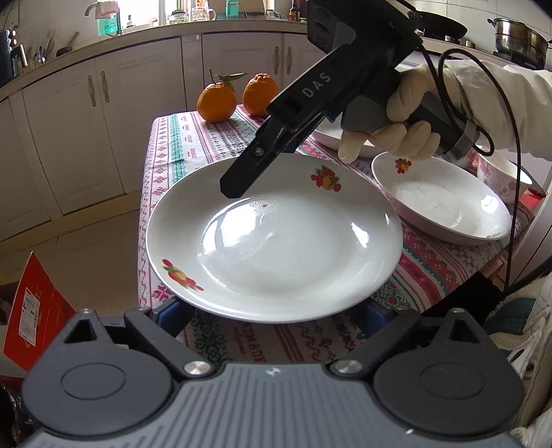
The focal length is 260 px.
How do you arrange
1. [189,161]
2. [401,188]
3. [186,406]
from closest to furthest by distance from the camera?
[186,406], [401,188], [189,161]

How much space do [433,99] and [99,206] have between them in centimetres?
133.5

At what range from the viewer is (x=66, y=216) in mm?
979

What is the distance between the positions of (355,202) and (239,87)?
1.070 m

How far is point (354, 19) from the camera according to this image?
0.125 m

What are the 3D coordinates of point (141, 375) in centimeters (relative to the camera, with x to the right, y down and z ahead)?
(-3.3, 3.6, 5.1)

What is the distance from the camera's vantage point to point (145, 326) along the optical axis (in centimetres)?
7.9

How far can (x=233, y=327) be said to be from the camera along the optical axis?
150 mm

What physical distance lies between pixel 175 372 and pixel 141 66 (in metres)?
1.130

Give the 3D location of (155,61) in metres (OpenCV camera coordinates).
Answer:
(-0.481, -0.692, 0.795)

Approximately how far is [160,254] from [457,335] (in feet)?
0.525

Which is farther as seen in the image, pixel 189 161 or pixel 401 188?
pixel 189 161

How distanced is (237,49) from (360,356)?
119.9cm

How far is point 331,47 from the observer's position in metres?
0.185

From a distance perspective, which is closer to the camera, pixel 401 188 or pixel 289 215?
pixel 289 215

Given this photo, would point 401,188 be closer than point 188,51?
Yes

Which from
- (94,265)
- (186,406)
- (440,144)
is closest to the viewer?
(186,406)

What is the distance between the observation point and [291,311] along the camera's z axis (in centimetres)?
12.2

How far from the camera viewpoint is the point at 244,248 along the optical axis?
183mm

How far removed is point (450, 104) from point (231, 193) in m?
0.190

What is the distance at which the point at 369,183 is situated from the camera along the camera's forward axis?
0.648 feet

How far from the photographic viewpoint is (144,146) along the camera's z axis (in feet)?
3.310

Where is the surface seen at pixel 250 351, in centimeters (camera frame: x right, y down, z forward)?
(-1.3, 7.0, 13.7)
